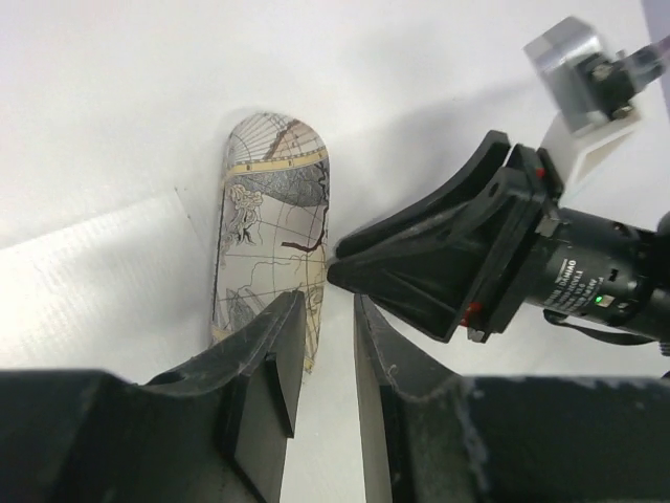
What's the range from the camera to point (327, 110) (inches)? 10.8
Depth reading at point (415, 288) (inches)? 9.2
Check if point (280, 326) is closer to camera than point (302, 205). Yes or no? Yes.
depth from camera for point (462, 233)
I need it in inches. 7.9
please estimate depth for point (171, 93)
I need it in inches. 9.0
If I'm looking through this camera, how far away is point (270, 271) (inches)? 8.4
